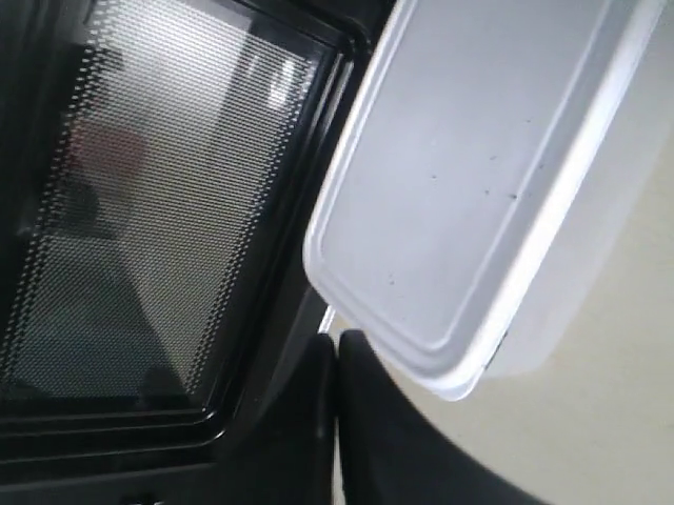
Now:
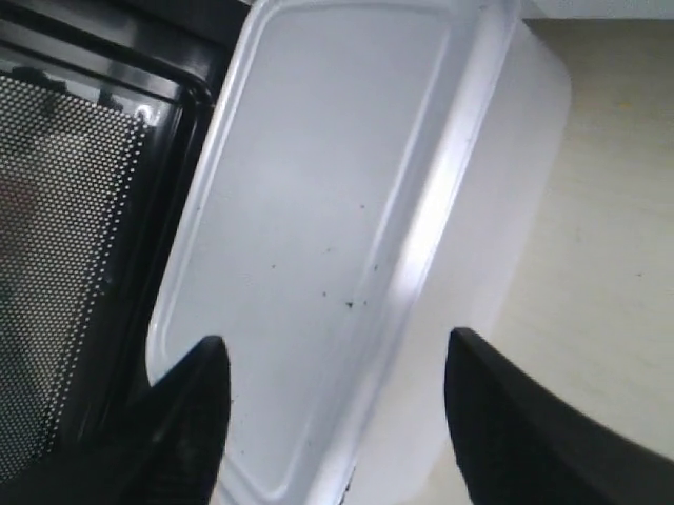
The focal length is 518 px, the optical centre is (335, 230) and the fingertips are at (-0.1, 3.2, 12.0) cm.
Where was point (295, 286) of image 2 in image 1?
[458, 189]
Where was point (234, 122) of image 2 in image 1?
[396, 55]
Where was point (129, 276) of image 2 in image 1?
[282, 205]
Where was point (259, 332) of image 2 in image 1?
[418, 229]
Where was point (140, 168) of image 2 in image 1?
[303, 107]
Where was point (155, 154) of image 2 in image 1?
[316, 93]
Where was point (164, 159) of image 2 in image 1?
[323, 99]
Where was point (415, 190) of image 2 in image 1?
[583, 103]
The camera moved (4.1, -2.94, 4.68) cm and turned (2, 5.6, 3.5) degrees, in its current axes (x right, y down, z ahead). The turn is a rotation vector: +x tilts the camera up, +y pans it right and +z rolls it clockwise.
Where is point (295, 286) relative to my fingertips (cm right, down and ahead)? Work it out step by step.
In image 1: (458, 189)
Lens distortion: small
Corrected for the turn = (458, 189) rotated by (-2, -5.6, -3.5) degrees = (403, 202)
Disparity in x = 403 - 295 = 108 px
Pixels from centre = 403 - 335 = 68 px
Depth = (focal length * move right - pixels from centre * move ahead) / disparity = (518 * 4.1 - 68 * 4.68) / 108 = (2123.8 - 318.24) / 108 = 1805.56 / 108 = 16.7 cm
Right of the camera = (x - centre x) * depth / focal length = (295 - 335) * 16.7 / 518 = -1.3 cm
Down from the camera = (y - centre y) * depth / focal length = (286 - 230) * 16.7 / 518 = 1.8 cm
Offset = (right, down, depth) - fingertips = (-1.3, 1.8, 16.7) - (-0.1, 3.2, 12.0) = (-1.2, -1.4, 4.7) cm
Would the fingertips close on that exact spot? no
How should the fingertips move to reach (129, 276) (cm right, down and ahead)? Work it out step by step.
In image 1: (282, 205)
Lens distortion: small
Corrected for the turn = (282, 205) rotated by (-2, -5.6, -3.5) degrees = (229, 228)
Disparity in x = 229 - 129 = 100 px
Pixels from centre = 229 - 335 = -106 px
Depth = (focal length * move right - pixels from centre * move ahead) / disparity = (518 * 4.1 - (-106) * 4.68) / 100 = (2123.8 - (-496.08)) / 100 = 2619.88 / 100 = 26.2 cm
Right of the camera = (x - centre x) * depth / focal length = (129 - 335) * 26.2 / 518 = -10.4 cm
Down from the camera = (y - centre y) * depth / focal length = (276 - 230) * 26.2 / 518 = 2.3 cm
Offset = (right, down, depth) - fingertips = (-10.4, 2.3, 26.2) - (-0.1, 3.2, 12.0) = (-10.3, -0.9, 14.2) cm
Would the fingertips close on that exact spot? no
